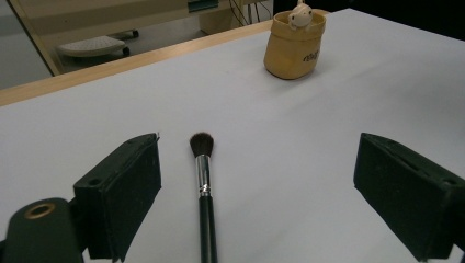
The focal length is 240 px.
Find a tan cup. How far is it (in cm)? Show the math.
Pixel: (294, 46)
Edges: (270, 34), (319, 45)
Size in the image = √((319 − 270)² + (45 − 34)²) = 50 px
Physical size ≈ 7.2 cm
Distance from the camera = focal length × physical size ÷ size in the image = 240 × 7.2 ÷ 50 = 34.6 cm
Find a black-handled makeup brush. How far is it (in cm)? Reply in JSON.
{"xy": [203, 181], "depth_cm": 21.5}
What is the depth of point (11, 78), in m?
1.101
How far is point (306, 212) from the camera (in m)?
0.202
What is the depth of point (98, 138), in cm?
26.9
